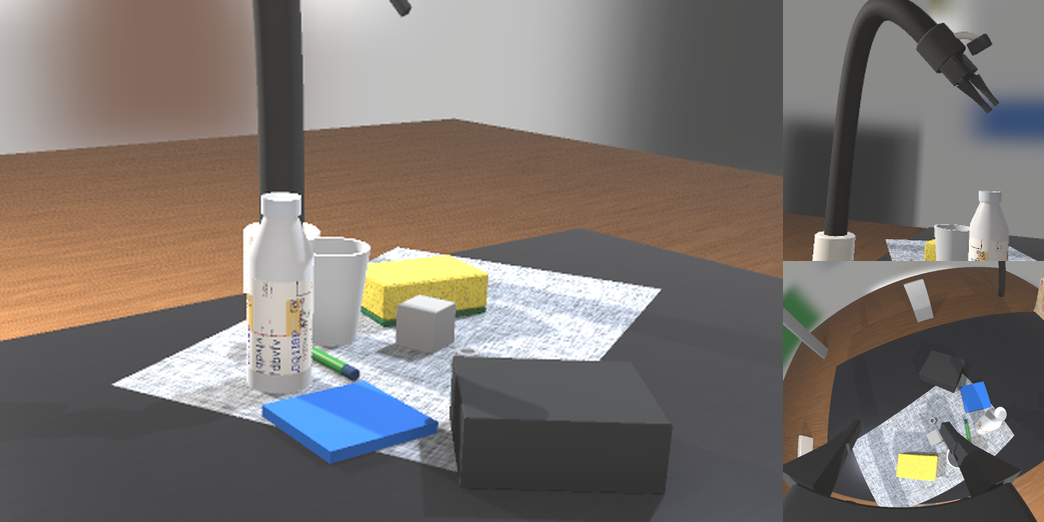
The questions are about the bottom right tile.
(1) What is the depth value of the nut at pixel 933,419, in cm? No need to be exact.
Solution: It's about 38 cm away.
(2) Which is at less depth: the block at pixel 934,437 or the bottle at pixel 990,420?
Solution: The bottle is the nearer one.
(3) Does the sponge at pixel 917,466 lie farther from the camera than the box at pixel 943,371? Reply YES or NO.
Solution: NO
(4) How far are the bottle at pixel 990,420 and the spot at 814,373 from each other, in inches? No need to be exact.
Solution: The distance is about 104 in.
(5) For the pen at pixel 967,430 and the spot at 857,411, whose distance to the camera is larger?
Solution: Farther: the spot at 857,411
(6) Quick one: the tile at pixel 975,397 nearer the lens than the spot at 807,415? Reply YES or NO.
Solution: YES
